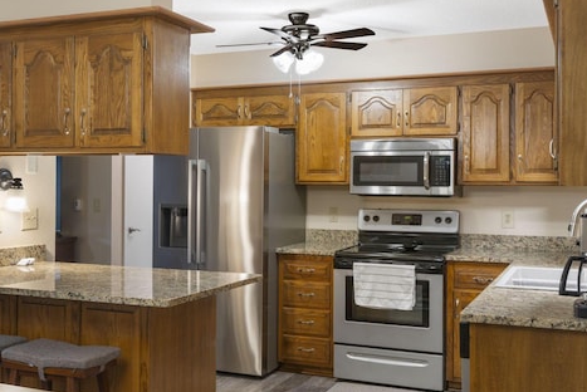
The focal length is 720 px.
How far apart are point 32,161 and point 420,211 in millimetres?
2694

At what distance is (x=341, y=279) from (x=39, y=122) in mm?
2290

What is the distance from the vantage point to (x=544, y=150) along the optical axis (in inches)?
188

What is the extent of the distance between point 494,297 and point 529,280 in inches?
37.7

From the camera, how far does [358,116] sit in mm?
5230

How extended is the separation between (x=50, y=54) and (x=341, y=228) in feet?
9.09

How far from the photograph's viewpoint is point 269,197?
16.4 ft

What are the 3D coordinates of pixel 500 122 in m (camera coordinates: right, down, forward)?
(1.38, -0.49, 4.87)

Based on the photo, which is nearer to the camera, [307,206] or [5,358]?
[5,358]

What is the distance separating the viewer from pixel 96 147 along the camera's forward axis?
11.2 ft

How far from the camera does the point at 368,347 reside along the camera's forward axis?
191 inches

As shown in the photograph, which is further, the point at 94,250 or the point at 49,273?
the point at 94,250

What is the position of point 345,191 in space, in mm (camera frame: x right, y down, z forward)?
(395, -34, 5566)

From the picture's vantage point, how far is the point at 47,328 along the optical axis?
3270mm

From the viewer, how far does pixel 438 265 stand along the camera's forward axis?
4.64m

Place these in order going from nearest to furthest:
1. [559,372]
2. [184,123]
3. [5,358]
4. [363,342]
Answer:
[559,372], [5,358], [184,123], [363,342]

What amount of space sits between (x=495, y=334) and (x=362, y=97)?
307 cm

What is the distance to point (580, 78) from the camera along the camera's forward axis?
92.9 inches

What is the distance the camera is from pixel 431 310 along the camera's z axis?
4.67 m

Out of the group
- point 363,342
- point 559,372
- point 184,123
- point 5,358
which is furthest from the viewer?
point 363,342

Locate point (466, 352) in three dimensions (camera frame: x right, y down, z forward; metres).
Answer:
(0.60, 0.54, 2.52)

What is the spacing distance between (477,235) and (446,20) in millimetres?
1533

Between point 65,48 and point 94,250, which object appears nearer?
point 65,48
